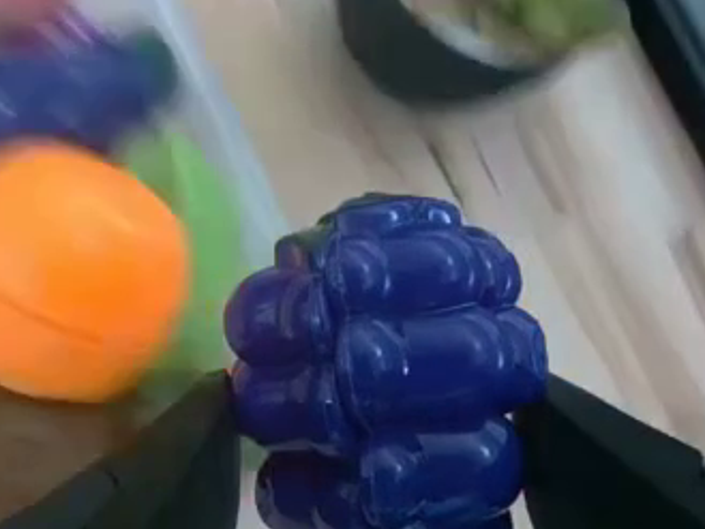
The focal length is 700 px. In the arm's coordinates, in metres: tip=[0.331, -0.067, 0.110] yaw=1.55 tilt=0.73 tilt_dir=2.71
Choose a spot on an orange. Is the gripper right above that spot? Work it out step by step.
Orange: at (63, 245)
Where the gripper would land: (378, 397)
Offset right in the picture ≈ -0.050 m
Offset up in the picture ≈ 0.030 m
Picture right, in the arm's axes = (cos(yaw), sin(yaw)) = (cos(1.55), sin(1.55)) = (0.021, 1.000)
Picture up, in the arm's axes = (-sin(yaw), cos(yaw)) = (-1.000, 0.021)
Move = offset right * picture right + offset up * picture up = -0.050 * (0.021, 1.000) + 0.030 * (-1.000, 0.021) = (-0.031, -0.049) m
New position = tip + move = (0.331, -0.067) + (-0.031, -0.049) = (0.300, -0.116) m
Distance to move = sqrt((-0.031)^2 + (-0.049)^2) = 0.058 m
Lined up (within 0.02 m)? 0.058 >= 0.02, so no
